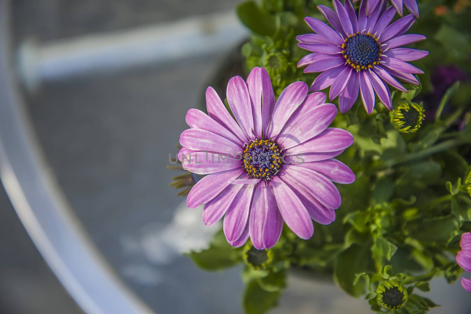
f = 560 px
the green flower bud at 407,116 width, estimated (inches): 0.5
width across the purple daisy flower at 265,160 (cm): 6.2
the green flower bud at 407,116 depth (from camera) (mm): 204
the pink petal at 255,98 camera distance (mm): 198
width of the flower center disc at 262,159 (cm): 1.5
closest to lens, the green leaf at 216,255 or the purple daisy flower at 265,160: purple daisy flower
